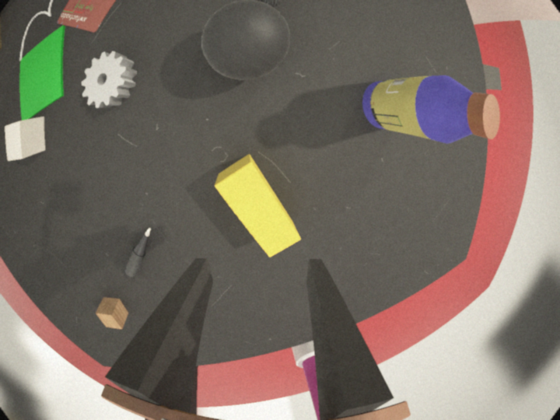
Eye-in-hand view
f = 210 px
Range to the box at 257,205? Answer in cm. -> 17.8 cm.
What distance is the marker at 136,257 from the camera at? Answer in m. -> Roughly 0.200 m.
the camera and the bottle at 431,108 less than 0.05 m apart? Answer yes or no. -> no
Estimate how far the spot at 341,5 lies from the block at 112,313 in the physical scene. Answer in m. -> 0.477 m or so.
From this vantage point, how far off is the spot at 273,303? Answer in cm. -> The spot at 273,303 sits about 28.8 cm away.
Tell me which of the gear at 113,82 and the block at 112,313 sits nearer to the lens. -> Looks like the gear.
